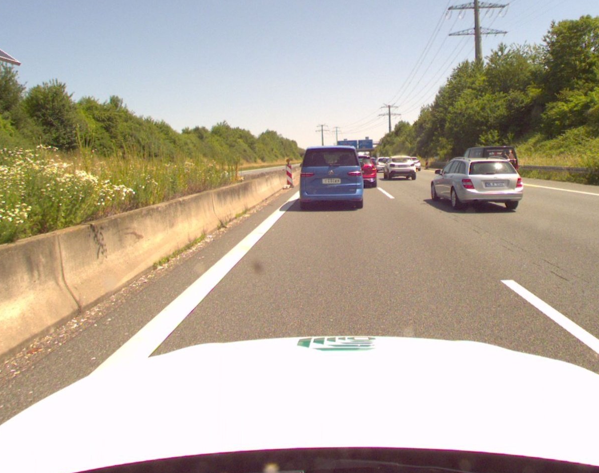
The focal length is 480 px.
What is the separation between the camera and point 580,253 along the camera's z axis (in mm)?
7055

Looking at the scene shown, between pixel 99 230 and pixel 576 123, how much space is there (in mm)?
38583

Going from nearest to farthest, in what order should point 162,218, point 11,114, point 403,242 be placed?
point 162,218, point 403,242, point 11,114

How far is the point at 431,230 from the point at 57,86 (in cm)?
5009

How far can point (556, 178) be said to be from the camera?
2621 centimetres

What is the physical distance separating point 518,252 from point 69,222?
618 centimetres

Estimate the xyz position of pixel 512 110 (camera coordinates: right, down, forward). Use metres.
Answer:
(22.58, -13.08, 48.19)

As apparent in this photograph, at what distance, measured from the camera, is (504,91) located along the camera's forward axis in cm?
5500

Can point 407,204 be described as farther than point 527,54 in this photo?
No

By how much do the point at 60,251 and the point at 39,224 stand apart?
364 mm

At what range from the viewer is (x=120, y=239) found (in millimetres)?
6329

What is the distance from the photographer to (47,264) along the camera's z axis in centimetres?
488

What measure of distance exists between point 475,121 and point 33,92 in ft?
153

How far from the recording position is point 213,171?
1305 centimetres

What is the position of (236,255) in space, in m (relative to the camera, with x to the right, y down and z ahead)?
(-0.95, 0.25, 7.83)

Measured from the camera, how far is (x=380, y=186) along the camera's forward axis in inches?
933

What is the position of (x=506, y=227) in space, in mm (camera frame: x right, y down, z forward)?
(4296, -202, 9802)

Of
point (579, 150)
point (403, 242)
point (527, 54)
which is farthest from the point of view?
point (527, 54)

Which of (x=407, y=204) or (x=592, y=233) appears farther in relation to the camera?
(x=407, y=204)

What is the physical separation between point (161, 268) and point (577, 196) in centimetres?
1486

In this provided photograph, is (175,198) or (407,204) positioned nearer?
(175,198)

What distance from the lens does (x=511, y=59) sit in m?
54.6

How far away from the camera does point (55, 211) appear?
18.2ft
